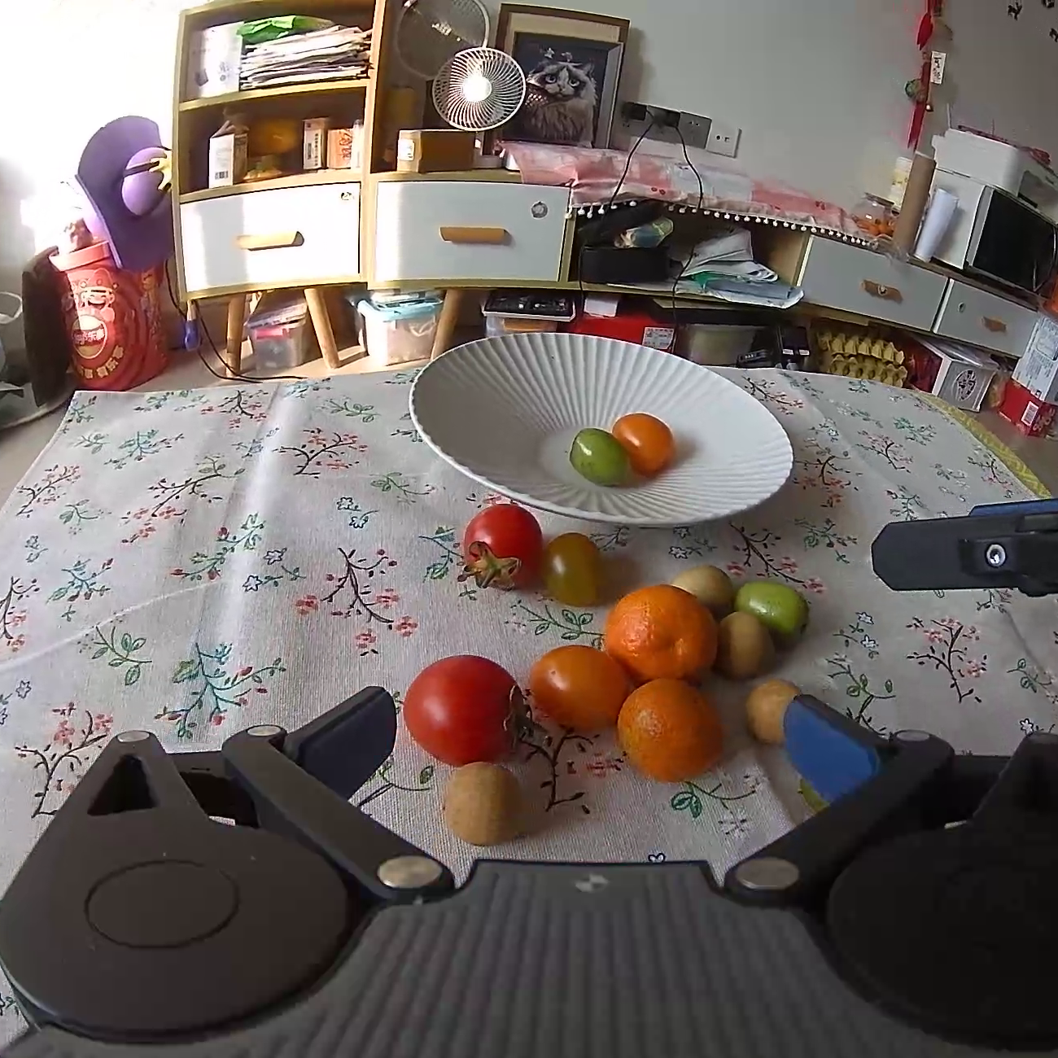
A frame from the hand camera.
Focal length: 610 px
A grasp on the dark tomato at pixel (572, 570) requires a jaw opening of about 0.024 m.
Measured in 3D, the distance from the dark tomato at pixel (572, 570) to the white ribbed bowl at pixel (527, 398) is 0.149 m.
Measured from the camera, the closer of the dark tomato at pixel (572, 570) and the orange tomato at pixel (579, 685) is the orange tomato.
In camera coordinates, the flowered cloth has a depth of 0.256 m.
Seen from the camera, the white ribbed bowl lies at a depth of 0.356 m.
